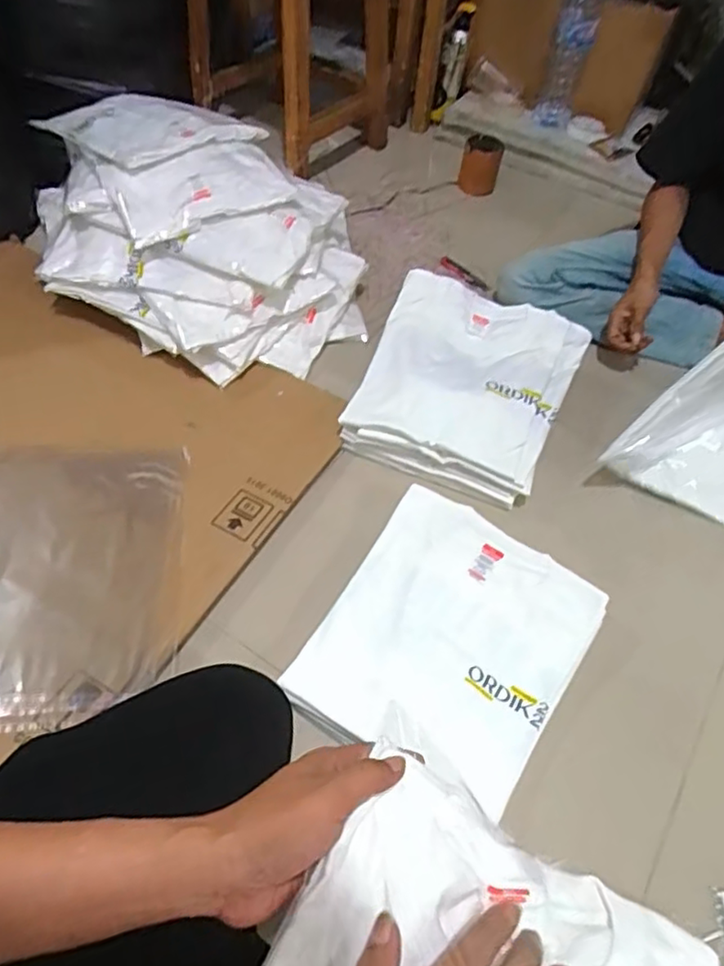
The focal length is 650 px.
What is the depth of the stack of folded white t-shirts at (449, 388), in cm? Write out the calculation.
Opposite edges: (375, 348), (554, 420)
Physical size ~ 30.4 cm
Apparent size = sqrt((554 - 375)**2 + (420 - 348)**2) = 193 px
Distance = focal length * physical size / apparent size = 650 * 30.4 / 193 = 102.4 cm
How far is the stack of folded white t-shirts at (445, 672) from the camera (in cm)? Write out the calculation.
Opposite edges: (470, 506), (343, 740)
Physical size ~ 33.0 cm
Apparent size = sqrt((470 - 343)**2 + (740 - 506)**2) = 266 px
Distance = focal length * physical size / apparent size = 650 * 33.0 / 266 = 80.6 cm
